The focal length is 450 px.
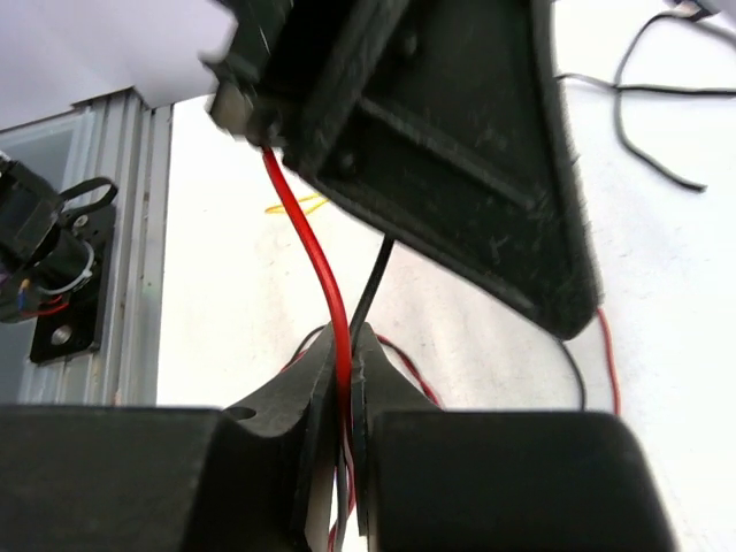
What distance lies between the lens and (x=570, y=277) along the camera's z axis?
0.11m

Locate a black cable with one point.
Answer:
(368, 288)

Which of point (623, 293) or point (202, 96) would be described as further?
point (202, 96)

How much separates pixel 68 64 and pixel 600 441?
0.77 m

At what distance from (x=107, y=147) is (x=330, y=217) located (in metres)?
0.36

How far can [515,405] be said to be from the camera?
1.160 ft

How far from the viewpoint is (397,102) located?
0.360ft

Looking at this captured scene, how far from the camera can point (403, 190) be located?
0.12 metres

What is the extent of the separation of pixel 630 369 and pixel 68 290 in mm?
536

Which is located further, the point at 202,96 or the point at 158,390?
the point at 202,96

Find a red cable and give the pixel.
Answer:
(316, 253)

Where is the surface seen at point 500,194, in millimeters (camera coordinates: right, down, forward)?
(32, -22, 110)

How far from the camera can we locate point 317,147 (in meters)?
0.11

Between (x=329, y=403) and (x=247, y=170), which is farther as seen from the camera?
(x=247, y=170)

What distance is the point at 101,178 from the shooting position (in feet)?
1.63

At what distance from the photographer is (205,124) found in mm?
594

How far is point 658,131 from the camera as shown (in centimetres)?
46.5

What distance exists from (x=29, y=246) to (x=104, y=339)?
0.11 metres

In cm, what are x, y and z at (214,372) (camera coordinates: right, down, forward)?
(-14.1, 8.2, 41.1)
